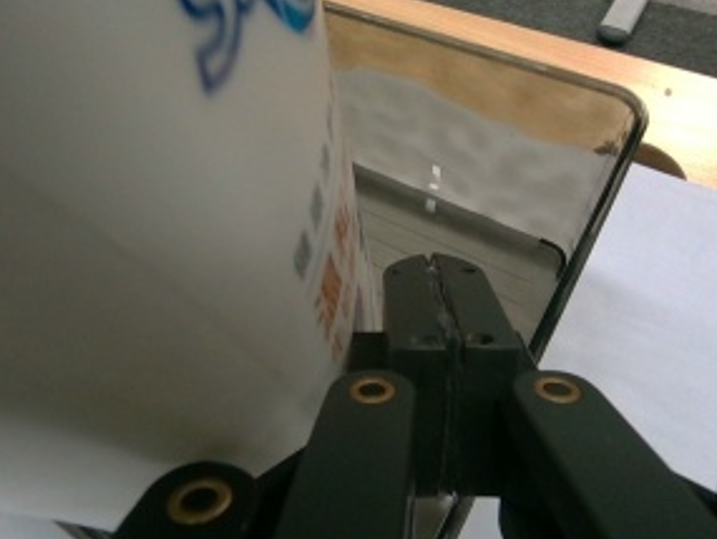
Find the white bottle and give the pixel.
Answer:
(104,220)

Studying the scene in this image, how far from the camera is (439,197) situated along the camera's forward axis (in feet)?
0.734

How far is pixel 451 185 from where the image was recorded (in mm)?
213

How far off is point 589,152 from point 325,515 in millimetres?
148

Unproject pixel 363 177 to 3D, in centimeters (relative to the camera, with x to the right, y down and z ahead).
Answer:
(0.2, -3.9, 23.4)

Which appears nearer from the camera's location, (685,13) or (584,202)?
(584,202)

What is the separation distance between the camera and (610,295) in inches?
7.66

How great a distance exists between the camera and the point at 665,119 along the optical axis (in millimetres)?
261

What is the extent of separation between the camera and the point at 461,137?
19.0cm

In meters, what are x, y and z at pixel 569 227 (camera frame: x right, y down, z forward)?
(0.076, -0.015, 0.194)

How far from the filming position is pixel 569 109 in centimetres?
15.8

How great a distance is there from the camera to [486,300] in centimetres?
9.5

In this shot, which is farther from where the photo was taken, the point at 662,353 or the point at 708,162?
the point at 708,162

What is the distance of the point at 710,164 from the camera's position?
0.244 m

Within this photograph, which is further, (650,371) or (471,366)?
(650,371)

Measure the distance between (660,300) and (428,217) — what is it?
0.298ft

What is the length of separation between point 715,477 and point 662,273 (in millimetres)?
72
